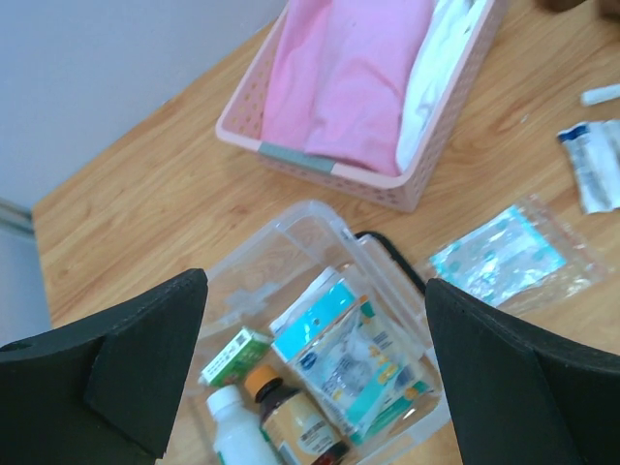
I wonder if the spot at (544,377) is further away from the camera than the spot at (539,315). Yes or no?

no

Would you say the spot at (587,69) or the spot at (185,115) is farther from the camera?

The spot at (185,115) is more distant.

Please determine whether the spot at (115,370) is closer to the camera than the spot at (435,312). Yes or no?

yes

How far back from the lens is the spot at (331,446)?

Its depth is about 28.6 cm.

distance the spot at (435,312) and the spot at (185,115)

Somewhere around 49.5 cm.

